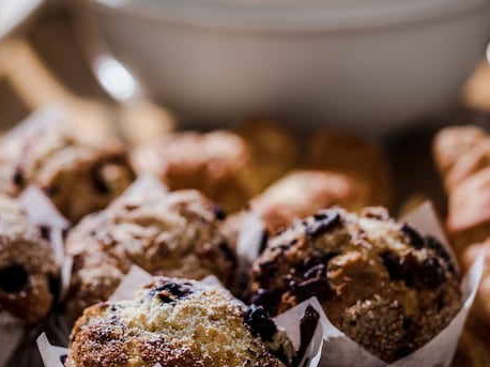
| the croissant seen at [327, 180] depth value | 27.3 inches |
